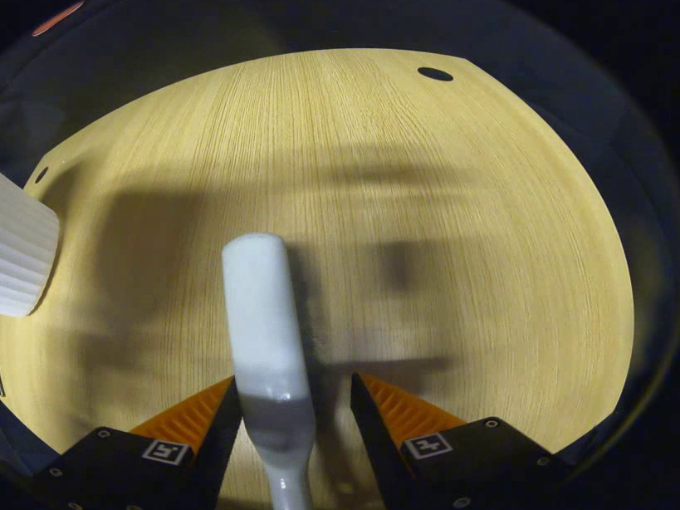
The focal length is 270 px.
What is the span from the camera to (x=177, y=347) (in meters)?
0.137

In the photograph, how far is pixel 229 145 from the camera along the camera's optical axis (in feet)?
0.661

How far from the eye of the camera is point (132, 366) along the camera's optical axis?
5.11 inches

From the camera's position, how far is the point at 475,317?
0.144m

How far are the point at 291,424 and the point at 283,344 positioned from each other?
45 millimetres

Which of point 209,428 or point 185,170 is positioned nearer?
point 209,428

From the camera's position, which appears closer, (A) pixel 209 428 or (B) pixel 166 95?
(A) pixel 209 428

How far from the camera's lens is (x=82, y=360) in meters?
0.128

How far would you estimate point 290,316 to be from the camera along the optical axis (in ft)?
0.403

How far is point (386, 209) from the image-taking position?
17.2 cm

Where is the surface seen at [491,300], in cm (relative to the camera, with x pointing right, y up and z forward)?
(9.5, -2.7, 14.8)

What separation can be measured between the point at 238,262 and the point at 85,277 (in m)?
0.167

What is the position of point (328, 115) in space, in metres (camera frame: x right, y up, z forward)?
(-0.003, 0.139, 0.214)

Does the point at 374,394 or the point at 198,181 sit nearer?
the point at 374,394

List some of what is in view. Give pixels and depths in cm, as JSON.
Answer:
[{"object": "white broom", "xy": [261, 321], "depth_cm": 11.6}, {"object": "wooden table", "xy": [418, 211], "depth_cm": 17.2}]

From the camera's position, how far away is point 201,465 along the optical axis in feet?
0.177

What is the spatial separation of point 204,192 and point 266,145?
6.5cm

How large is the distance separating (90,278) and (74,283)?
0.026 meters
